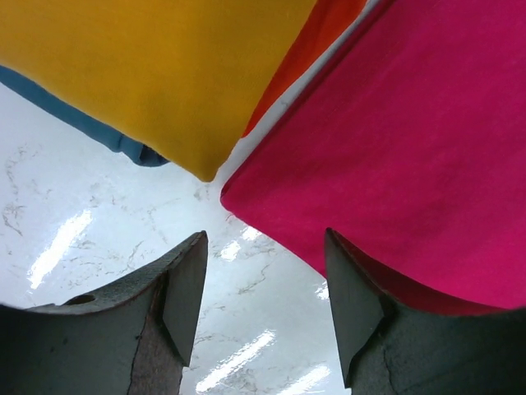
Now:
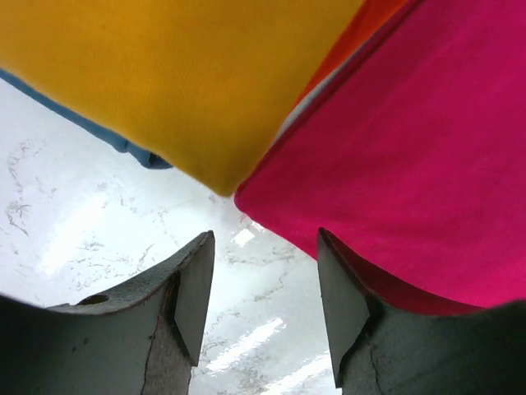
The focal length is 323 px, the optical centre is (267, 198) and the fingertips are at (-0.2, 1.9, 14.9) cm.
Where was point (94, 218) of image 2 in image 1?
[86, 217]
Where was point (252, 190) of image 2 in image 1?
[236, 190]
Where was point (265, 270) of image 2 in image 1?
[247, 263]
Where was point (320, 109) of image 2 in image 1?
[295, 114]
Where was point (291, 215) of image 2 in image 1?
[272, 212]
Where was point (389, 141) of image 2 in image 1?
[356, 142]
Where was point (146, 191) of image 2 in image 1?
[136, 190]
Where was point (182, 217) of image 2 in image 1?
[169, 214]
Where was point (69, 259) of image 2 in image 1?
[62, 258]
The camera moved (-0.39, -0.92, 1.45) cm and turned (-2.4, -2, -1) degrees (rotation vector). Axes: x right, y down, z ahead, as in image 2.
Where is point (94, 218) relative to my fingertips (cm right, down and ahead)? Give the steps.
Same point in image 1: (86, 217)
Lens distortion: small
Without the rotation = (86, 217) rotated by (2.4, 2, 1) degrees = (101, 200)
Shift in y = 200 - 218 = -18 px
Pixels from centre = 200 - 198 = 2 px
Depth = (focal length * move down - pixels from centre * move ahead) / shift = (323 * (-0.92) - 2 * 1.45) / (-18) = (-297.16 - 2.9) / (-18) = -300.06 / (-18) = 16.7 cm
Right of the camera ~ -9.1 cm
Down from the camera ~ 1.0 cm
From the fingertips = (right, down, depth) - fingertips = (-9.1, 1.0, 16.7) - (-0.2, 1.9, 14.9) = (-8.9, -0.9, 1.8) cm
Between the fingers? no
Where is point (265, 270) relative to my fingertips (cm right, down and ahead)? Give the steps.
Same point in image 1: (247, 263)
Lens distortion: small
Without the rotation = (247, 263) rotated by (2.4, 2, 1) degrees = (257, 249)
Shift in y = 249 - 270 = -21 px
Pixels from centre = 249 - 198 = 51 px
Depth = (focal length * move down - pixels from centre * move ahead) / shift = (323 * (-0.92) - 51 * 1.45) / (-21) = (-297.16 - 73.95) / (-21) = -371.11 / (-21) = 17.7 cm
Right of the camera = (x - centre x) * depth / focal length = (265 - 267) * 17.7 / 323 = -0.1 cm
Down from the camera = (y - centre y) * depth / focal length = (270 - 198) * 17.7 / 323 = 3.9 cm
From the fingertips = (right, down, depth) - fingertips = (-0.1, 3.9, 17.7) - (-0.2, 1.9, 14.9) = (0.1, 2.0, 2.8) cm
Between the fingers? no
